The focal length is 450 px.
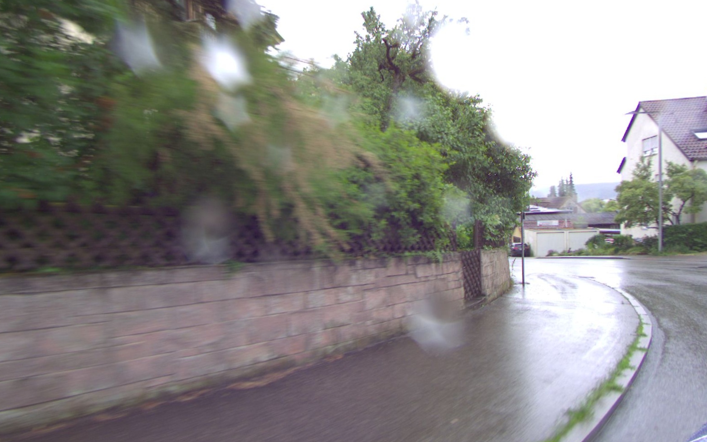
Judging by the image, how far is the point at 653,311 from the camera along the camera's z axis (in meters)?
8.87

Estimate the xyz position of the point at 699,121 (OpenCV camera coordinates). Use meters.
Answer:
(23.23, -6.43, 31.63)

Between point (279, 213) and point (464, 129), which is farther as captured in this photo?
point (464, 129)

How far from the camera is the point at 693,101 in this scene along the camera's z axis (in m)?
33.9

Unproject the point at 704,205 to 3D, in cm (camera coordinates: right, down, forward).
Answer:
(1995, -84, 2677)

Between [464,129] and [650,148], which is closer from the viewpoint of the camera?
[464,129]

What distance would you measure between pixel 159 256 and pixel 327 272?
184 cm

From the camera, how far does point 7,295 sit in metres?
2.97

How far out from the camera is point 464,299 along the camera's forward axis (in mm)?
7879

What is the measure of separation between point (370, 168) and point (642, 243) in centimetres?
3053

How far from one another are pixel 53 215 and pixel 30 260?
351 millimetres

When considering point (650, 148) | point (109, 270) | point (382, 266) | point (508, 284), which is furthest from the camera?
point (650, 148)

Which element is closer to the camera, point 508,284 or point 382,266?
point 382,266

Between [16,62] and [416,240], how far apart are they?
16.8ft

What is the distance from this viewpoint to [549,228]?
154ft

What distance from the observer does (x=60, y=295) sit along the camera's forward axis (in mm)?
3197

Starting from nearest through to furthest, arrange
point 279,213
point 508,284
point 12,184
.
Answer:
point 12,184
point 279,213
point 508,284

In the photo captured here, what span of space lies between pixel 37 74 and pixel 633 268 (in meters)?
20.1

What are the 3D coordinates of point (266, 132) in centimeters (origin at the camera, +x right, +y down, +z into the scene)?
(-62, -60, 316)

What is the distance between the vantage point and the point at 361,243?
577 centimetres

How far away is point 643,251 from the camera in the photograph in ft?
95.2

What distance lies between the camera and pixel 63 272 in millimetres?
3222

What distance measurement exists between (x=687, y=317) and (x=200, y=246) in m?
8.29
